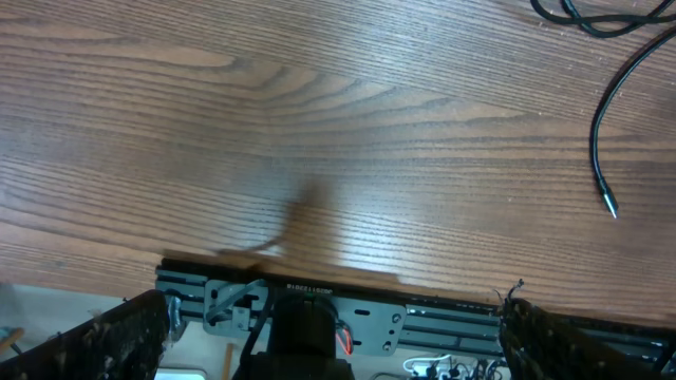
What's the camera's distance to the spot at pixel (x=386, y=118) (centimetres)? A rough figure will do. Number only. Answer: 30
What's the camera's distance to the spot at pixel (x=532, y=20) (centimetres)? A rough figure will do. Number only. Answer: 27
What's the camera's distance to the spot at pixel (x=102, y=347) (centimetres)? A rough figure will do. Number only. Answer: 7
What's the camera's distance to the spot at pixel (x=501, y=300) (centimetres)? A rough figure will do. Number only. Answer: 38
What's the camera's distance to the spot at pixel (x=355, y=116) (centimetres)? A rough figure will do. Number only. Answer: 30
What's the camera's distance to the spot at pixel (x=254, y=177) (centimetres)? A rough figure will do. Number only. Answer: 32
Tell me if the spot at pixel (x=327, y=304) is nearer to the camera than 19 centimeters. Answer: No
